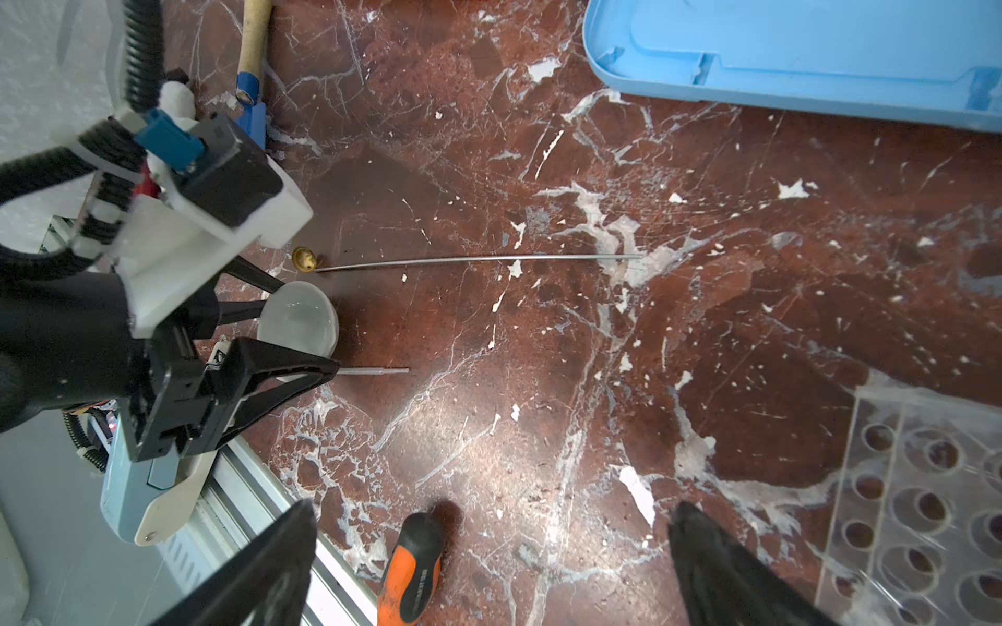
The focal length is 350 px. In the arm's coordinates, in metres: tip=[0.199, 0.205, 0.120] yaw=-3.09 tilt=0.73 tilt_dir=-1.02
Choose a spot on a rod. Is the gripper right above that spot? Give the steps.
Rod: pixel (509, 257)
Going straight down, the gripper lands at: (565, 443)
Offset right in the picture ≈ -0.029 m
Offset up in the picture ≈ 0.103 m
Picture right, in the arm's axes = (cos(yaw), sin(yaw)) = (cos(-3.09), sin(-3.09)) = (-0.999, -0.052)
Picture up, in the arm's axes = (-sin(yaw), cos(yaw)) = (0.052, -0.999)
Move = offset right × picture right + offset up × picture up = -0.029 × (-0.999, -0.052) + 0.103 × (0.052, -0.999) = (0.034, -0.101) m
Target = tip + move = (0.199, 0.205) + (0.034, -0.101) = (0.233, 0.104) m
Length of the move = √(0.034² + (-0.101)²) = 0.107 m
Lined up (within 0.02 m)? 0.107 ≥ 0.02, so no
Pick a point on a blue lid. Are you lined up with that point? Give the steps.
Blue lid: pixel (895, 59)
Going straight down, the gripper lands at: (565, 443)
Offset right in the picture ≈ 0.155 m
Offset up in the picture ≈ 0.163 m
Picture right, in the arm's axes = (cos(yaw), sin(yaw)) = (cos(-3.09), sin(-3.09)) = (-0.999, -0.052)
Picture up, in the arm's axes = (-sin(yaw), cos(yaw)) = (0.052, -0.999)
Move = offset right × picture right + offset up × picture up = 0.155 × (-0.999, -0.052) + 0.163 × (0.052, -0.999) = (-0.146, -0.171) m
Target = tip + move = (0.199, 0.205) + (-0.146, -0.171) = (0.053, 0.034) m
Length of the move = √((-0.146)² + (-0.171)²) = 0.225 m
Lined up (within 0.02 m)? 0.225 ≥ 0.02, so no
